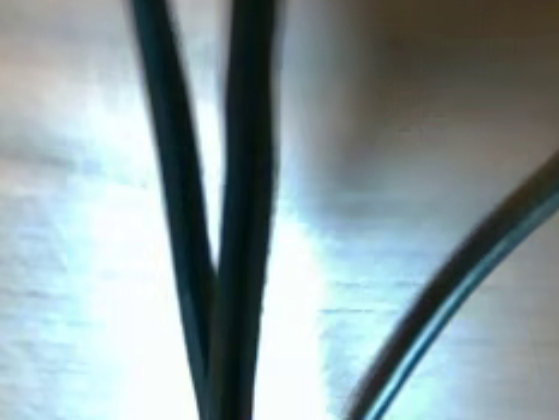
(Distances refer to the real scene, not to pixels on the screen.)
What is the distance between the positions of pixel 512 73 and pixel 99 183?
0.06 meters

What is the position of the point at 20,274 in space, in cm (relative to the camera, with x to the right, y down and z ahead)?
(-4.6, 1.1, 13.4)

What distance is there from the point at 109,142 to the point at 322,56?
0.117 feet

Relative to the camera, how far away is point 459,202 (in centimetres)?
11.7

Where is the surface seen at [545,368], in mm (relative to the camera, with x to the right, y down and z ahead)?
(43, 26, 128)

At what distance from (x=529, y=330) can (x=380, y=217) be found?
30 mm

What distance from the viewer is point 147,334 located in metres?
0.14

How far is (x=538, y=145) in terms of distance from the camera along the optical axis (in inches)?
4.41

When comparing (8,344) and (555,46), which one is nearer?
(555,46)

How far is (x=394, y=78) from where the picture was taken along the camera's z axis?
110 mm

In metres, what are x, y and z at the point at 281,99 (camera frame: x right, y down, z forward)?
(0.000, -0.016, 0.114)

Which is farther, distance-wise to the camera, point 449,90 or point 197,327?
point 197,327

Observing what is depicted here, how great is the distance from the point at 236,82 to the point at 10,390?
0.08 metres

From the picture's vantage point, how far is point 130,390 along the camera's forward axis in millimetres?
143

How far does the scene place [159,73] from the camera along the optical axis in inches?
4.51

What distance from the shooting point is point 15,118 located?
4.75 inches

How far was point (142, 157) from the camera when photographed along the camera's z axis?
0.12 meters

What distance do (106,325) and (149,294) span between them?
0.45 inches

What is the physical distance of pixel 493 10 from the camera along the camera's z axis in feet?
0.34

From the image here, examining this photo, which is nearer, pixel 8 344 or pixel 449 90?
pixel 449 90

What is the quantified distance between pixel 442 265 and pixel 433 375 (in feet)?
0.07
